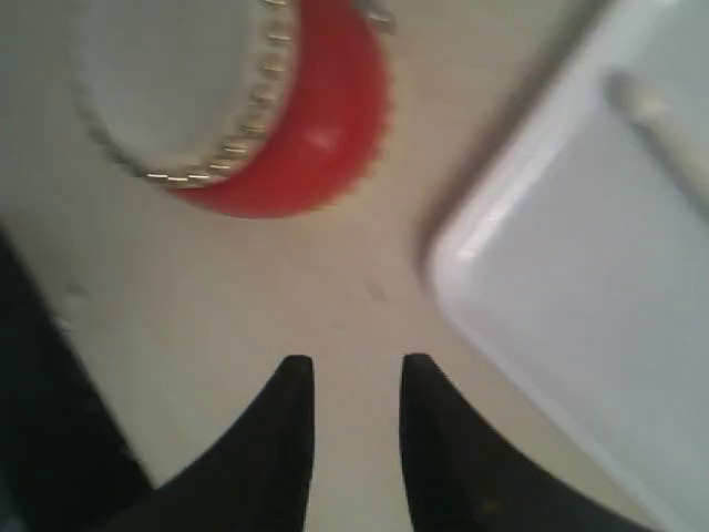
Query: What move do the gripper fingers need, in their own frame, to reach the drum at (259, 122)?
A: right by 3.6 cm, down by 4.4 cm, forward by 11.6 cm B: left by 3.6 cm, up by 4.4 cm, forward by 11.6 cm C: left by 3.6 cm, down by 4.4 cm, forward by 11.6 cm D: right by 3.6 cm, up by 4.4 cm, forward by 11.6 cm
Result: B
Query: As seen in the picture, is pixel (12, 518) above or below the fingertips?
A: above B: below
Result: B
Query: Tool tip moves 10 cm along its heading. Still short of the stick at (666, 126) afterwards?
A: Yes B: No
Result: A
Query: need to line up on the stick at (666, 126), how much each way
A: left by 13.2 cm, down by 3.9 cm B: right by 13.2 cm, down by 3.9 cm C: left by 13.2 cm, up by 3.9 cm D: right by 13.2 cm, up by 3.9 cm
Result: D
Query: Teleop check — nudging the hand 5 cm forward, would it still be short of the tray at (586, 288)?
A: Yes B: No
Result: A
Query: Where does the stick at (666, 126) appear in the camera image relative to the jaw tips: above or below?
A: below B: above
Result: B
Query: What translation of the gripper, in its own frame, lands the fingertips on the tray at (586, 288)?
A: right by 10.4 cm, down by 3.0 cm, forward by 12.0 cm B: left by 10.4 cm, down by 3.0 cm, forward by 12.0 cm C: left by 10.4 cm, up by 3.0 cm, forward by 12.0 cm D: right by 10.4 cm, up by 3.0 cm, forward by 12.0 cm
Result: A
